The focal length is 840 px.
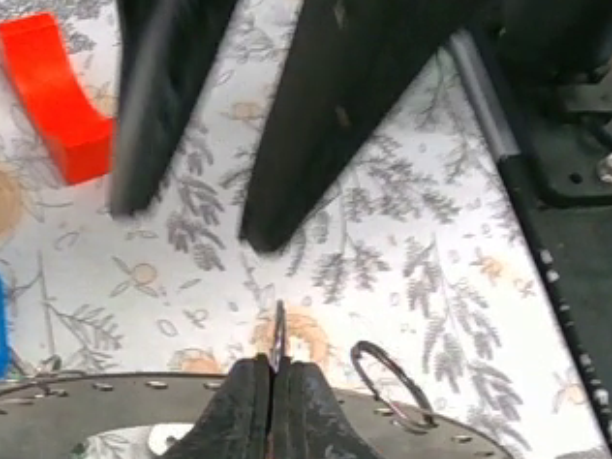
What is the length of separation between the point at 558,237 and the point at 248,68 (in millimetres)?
164

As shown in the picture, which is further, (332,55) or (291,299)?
(291,299)

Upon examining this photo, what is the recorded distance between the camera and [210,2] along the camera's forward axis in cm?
10.6

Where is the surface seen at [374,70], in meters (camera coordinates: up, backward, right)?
(0.021, -0.113, 0.009)

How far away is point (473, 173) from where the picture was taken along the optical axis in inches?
15.39

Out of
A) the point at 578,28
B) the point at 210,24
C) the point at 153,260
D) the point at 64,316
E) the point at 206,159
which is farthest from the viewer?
the point at 578,28

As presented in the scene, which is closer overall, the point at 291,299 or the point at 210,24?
the point at 210,24

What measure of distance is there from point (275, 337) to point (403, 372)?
0.172 feet

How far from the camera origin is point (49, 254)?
0.324 meters

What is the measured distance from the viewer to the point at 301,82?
0.426ft

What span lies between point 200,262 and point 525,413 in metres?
0.141

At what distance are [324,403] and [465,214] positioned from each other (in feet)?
0.890

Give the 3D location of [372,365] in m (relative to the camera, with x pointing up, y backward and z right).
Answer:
(-0.053, -0.322, 0.026)

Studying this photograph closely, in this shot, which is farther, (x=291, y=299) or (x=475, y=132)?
(x=475, y=132)

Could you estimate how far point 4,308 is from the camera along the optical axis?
0.988ft

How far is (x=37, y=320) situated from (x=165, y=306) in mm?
48

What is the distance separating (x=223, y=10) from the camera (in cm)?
10.7

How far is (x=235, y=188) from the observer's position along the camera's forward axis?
0.360m

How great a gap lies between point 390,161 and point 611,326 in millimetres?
120

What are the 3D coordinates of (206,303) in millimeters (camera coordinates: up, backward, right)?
(-29, -324, -39)

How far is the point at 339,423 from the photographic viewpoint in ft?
0.350

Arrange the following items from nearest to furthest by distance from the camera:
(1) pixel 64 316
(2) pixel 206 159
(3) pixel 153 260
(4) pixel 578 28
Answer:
(1) pixel 64 316, (3) pixel 153 260, (2) pixel 206 159, (4) pixel 578 28

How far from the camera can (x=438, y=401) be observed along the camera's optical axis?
0.318m
